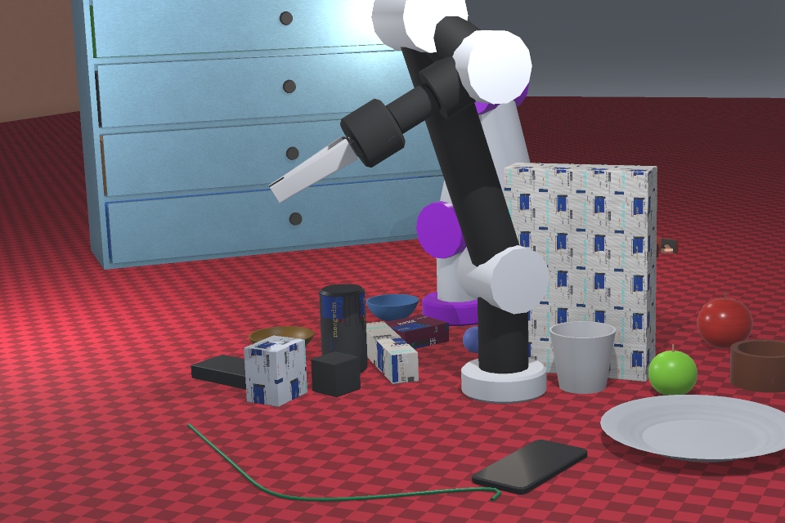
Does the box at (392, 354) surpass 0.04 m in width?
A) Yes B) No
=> A) Yes
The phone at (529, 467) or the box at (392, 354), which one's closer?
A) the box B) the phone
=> B) the phone
